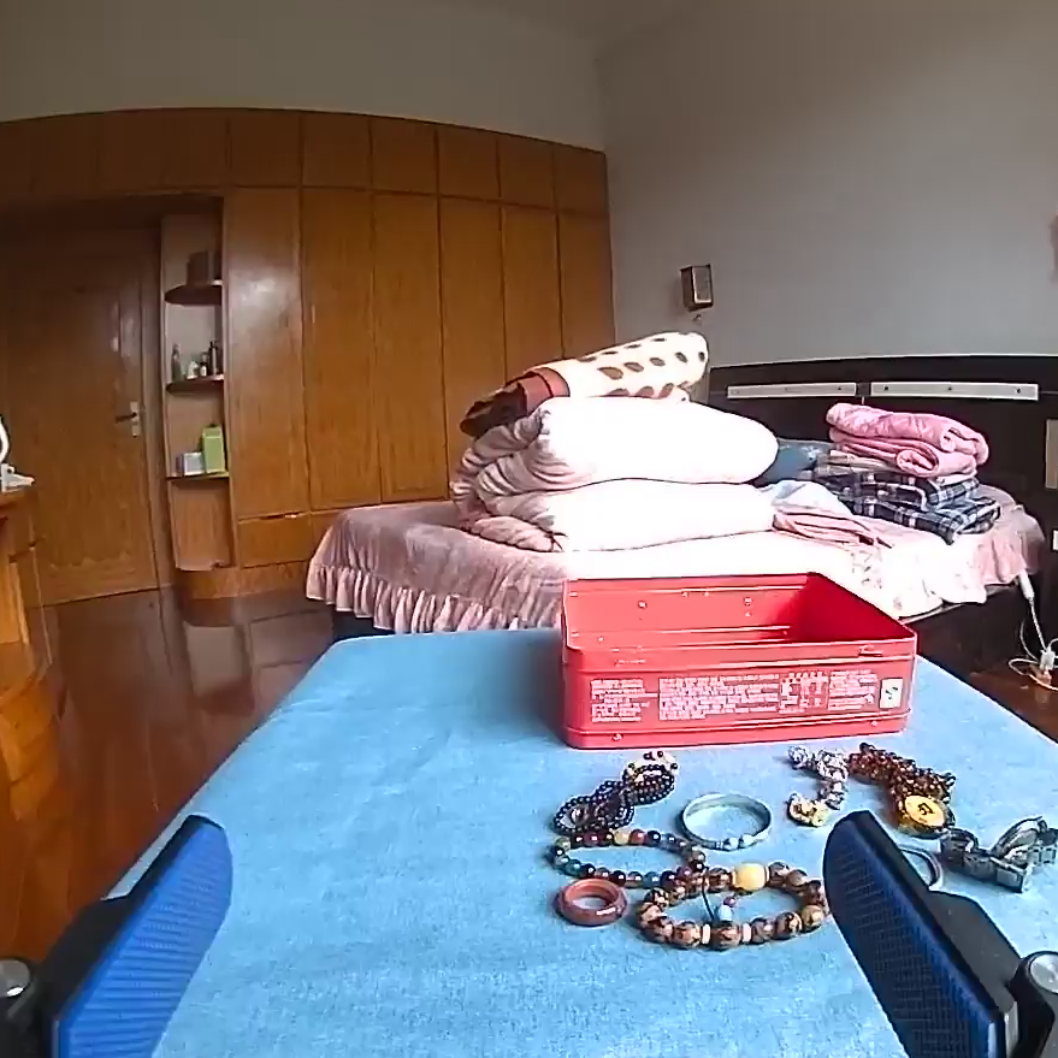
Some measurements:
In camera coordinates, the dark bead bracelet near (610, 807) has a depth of 38.4 cm.
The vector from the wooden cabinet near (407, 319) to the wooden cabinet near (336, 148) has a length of 105.0 cm.
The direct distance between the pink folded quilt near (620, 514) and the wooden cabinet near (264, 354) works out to 257.6 cm.
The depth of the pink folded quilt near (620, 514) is 151.5 cm.
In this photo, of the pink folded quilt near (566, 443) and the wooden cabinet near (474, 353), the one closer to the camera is the pink folded quilt.
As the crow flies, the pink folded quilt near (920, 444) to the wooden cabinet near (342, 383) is 276.1 cm.
